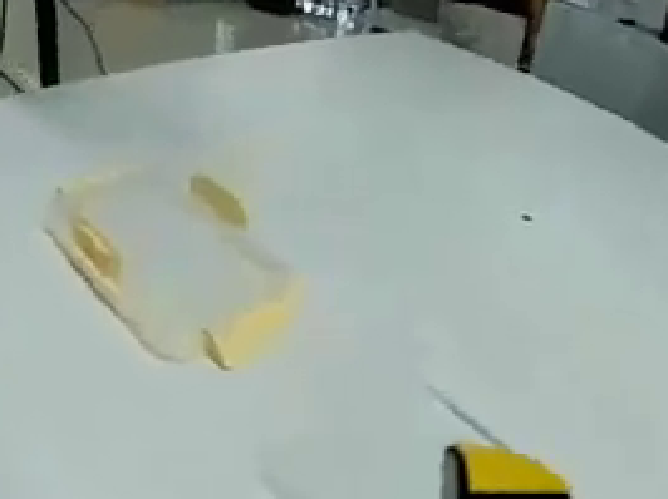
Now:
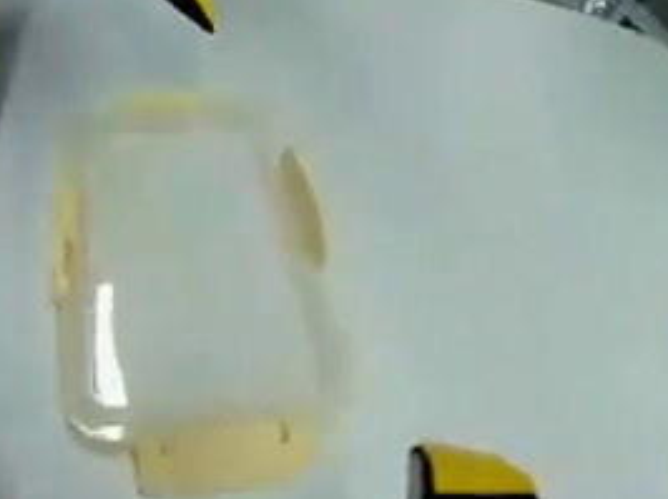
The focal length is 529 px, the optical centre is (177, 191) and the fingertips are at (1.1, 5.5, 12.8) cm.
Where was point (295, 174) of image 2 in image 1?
[204, 184]
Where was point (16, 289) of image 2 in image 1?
[72, 300]
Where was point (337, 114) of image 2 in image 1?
[208, 153]
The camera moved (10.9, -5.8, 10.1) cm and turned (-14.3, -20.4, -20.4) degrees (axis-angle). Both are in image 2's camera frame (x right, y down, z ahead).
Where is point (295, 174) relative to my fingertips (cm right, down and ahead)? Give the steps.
Match in image 1: (204, 184)
Lens distortion: small
Without the rotation = (204, 184) rotated by (14.3, 20.4, 20.4) degrees = (433, 91)
Parallax in x = 433 - 295 = 138 px
Pixels from centre = 433 - 177 = 256 px
Depth = (focal length * move right - pixels from centre * move ahead) / parallax = (529 * 10.9 - 256 * 10.1) / 138 = (5766.1 - 2585.6) / 138 = 3180.5 / 138 = 23.0 cm
Right of the camera = (x - centre x) * depth / focal length = (295 - 177) * 23.0 / 529 = 5.1 cm
Down from the camera = (y - centre y) * depth / focal length = (174 - 191) * 23.0 / 529 = -0.7 cm
Offset = (right, down, depth) - fingertips = (5.1, -0.7, 23.0) - (1.1, 5.5, 12.8) = (4.0, -6.2, 10.2) cm
Would closing now pinch that exact spot? no
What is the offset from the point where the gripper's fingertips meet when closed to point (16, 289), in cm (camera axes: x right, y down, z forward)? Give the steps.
Match in image 1: (72, 300)
Lens distortion: small
Without the rotation = (72, 300) rotated by (14.3, 20.4, 20.4) degrees = (252, 158)
Parallax in x = 252 - 16 = 236 px
Pixels from centre = 252 - 177 = 75 px
Depth = (focal length * move right - pixels from centre * move ahead) / parallax = (529 * 10.9 - 75 * 10.1) / 236 = (5766.1 - 757.5) / 236 = 5008.6 / 236 = 21.2 cm
Right of the camera ≈ -6.8 cm
Down from the camera ≈ 4.1 cm
Offset = (right, down, depth) - fingertips = (-6.8, 4.1, 21.2) - (1.1, 5.5, 12.8) = (-7.9, -1.4, 8.4) cm
Would closing now pinch that exact spot? no
